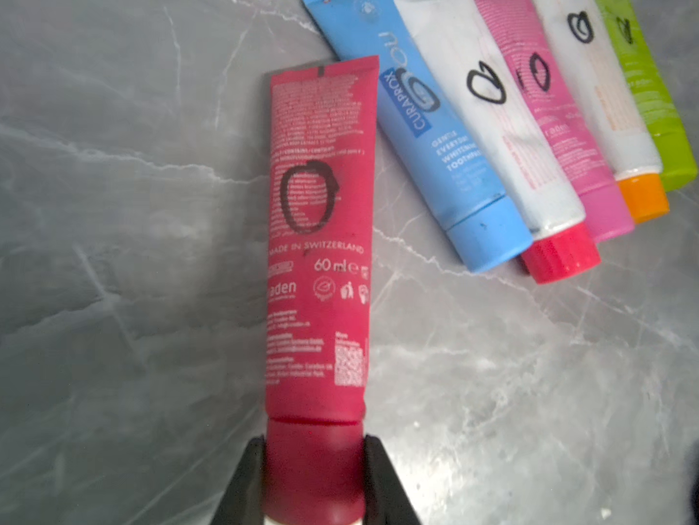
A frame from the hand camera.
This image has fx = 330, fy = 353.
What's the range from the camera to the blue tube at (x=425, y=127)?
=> I'd say 14.2 cm.
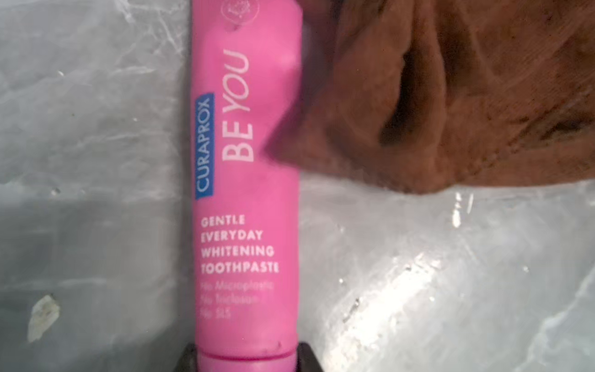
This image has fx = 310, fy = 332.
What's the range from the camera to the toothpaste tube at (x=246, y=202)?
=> I'd say 8.5 cm.
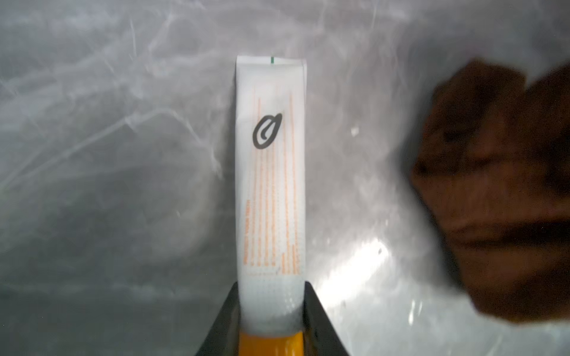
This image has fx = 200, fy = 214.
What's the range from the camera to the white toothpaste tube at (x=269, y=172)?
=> I'd say 9.2 cm.
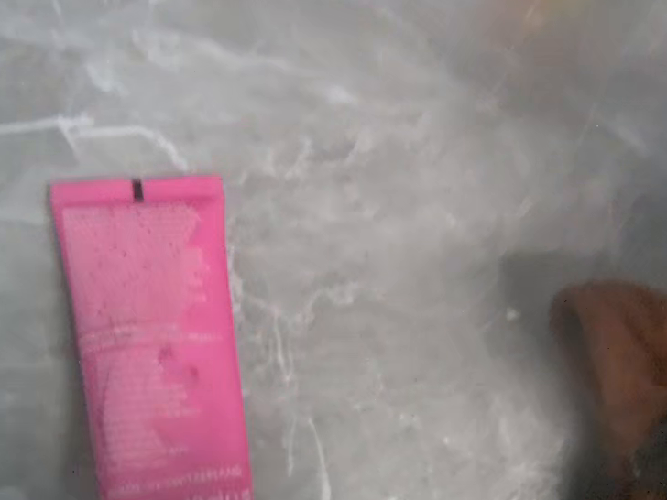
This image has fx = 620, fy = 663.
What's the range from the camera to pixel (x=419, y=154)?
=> I'd say 22.1 cm.
